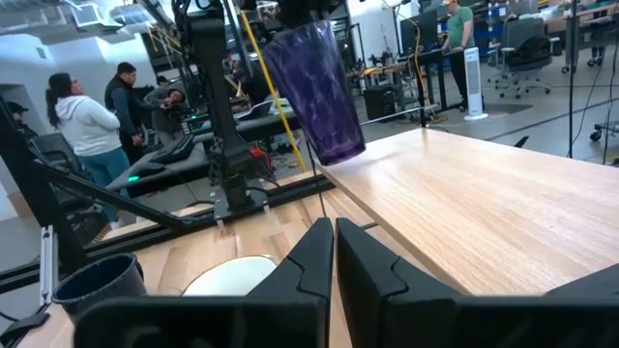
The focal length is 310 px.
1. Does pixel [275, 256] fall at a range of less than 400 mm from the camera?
nope
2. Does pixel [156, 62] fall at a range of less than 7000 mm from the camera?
yep
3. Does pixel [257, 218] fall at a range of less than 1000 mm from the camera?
yep
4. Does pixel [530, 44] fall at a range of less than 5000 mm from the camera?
yep
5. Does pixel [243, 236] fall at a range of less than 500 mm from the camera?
nope
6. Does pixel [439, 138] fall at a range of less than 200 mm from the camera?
nope
